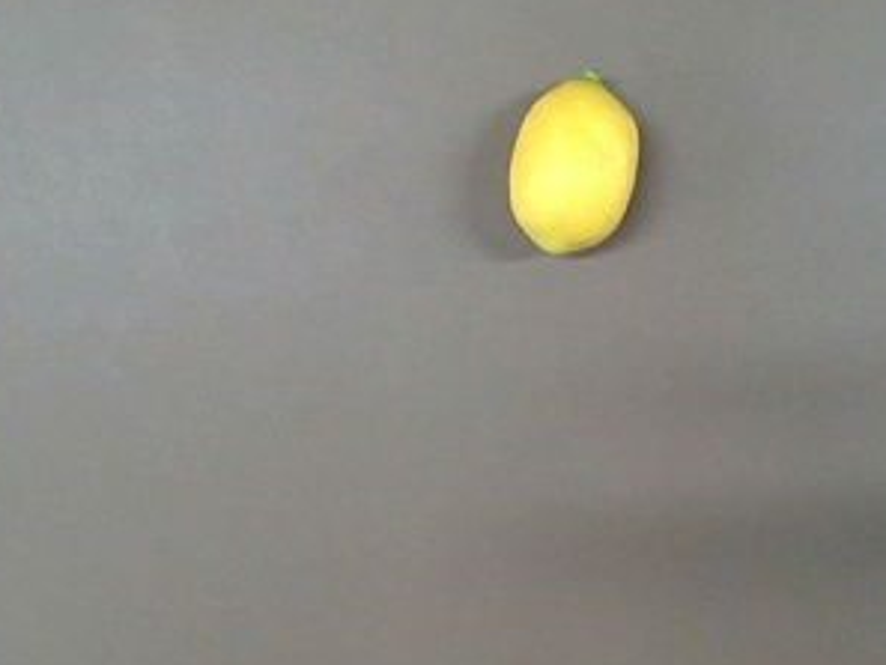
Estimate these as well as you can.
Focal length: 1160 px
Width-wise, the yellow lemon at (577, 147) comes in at 6 centimeters.
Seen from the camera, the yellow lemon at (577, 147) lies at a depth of 56 centimeters.
